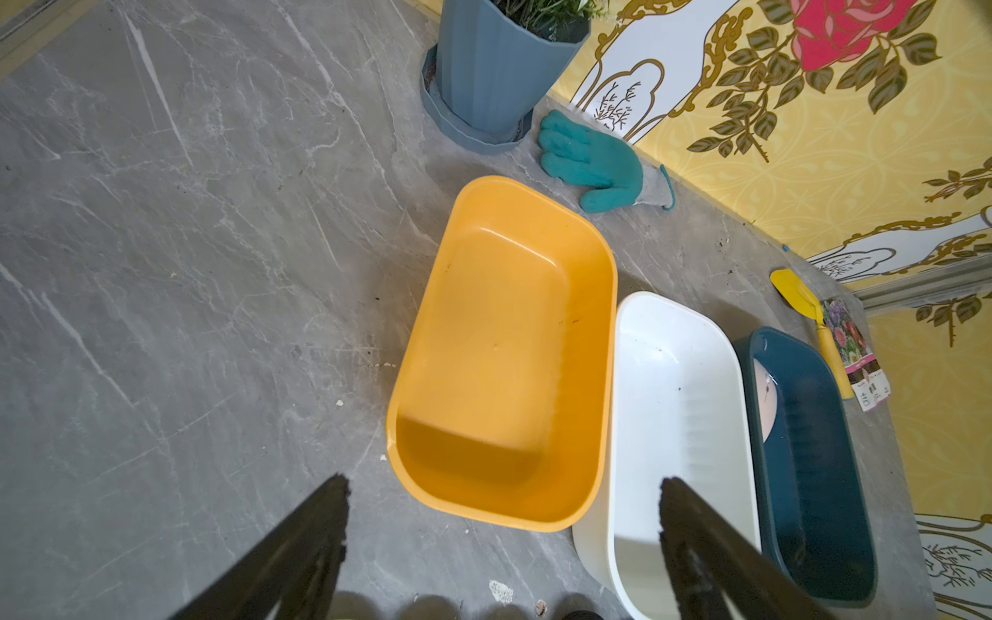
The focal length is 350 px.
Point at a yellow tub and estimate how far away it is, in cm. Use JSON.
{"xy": [497, 418], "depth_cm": 30.0}
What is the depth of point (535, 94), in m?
0.343
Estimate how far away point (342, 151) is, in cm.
31.9
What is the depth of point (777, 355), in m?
0.429
